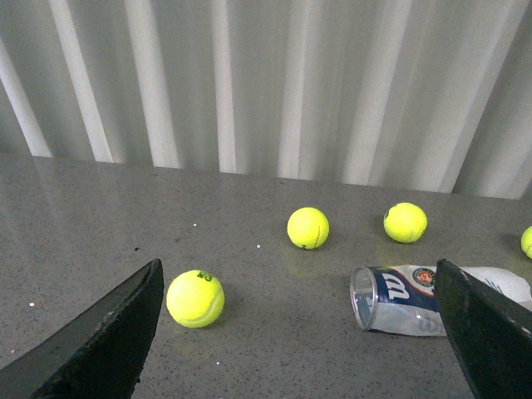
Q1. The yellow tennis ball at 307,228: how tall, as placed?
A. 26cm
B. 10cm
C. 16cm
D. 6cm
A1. D

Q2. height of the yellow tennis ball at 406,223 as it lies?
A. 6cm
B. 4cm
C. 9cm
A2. A

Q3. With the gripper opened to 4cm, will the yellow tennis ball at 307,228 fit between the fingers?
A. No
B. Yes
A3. A

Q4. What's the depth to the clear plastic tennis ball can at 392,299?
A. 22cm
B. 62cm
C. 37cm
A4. C

